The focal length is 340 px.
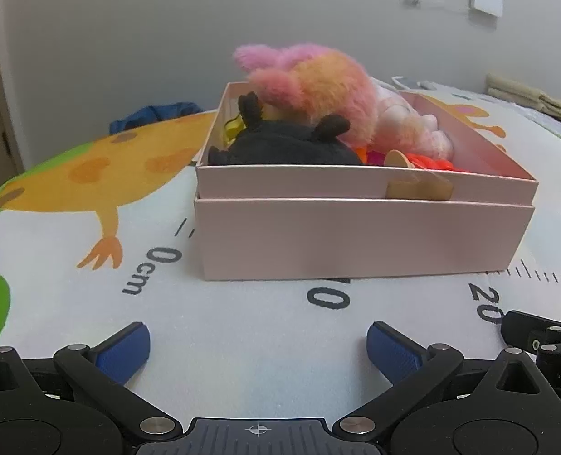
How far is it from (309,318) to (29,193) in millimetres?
275

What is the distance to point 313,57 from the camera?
0.615 feet

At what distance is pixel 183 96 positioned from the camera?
1.12 m

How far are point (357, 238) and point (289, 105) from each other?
3.28 inches

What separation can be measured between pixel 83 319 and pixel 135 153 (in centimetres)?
20.8

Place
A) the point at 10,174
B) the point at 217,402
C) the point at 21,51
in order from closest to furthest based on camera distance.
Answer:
the point at 217,402, the point at 21,51, the point at 10,174

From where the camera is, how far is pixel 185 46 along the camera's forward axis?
1.02 meters

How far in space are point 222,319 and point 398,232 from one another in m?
0.10

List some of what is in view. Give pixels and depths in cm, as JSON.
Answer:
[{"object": "pink cardboard box", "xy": [364, 241], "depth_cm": 16.2}, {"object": "pink-and-orange fluffy plush", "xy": [314, 81], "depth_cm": 18.4}, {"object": "black plush", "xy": [282, 145], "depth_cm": 16.4}, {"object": "blue cloth", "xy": [151, 114], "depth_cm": 111.7}]

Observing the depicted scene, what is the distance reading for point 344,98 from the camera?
0.19 m

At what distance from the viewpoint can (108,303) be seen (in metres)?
0.16

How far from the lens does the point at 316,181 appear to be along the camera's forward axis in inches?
5.67

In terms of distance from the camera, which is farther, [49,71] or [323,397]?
[49,71]

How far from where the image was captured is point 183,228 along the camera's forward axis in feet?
0.70

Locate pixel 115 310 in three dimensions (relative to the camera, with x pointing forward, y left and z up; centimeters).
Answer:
(15.7, 8.5, -4.3)

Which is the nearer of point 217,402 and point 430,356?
point 430,356

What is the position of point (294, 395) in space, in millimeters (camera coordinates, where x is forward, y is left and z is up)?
(128, -6, -69)

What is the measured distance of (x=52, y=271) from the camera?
17.7cm
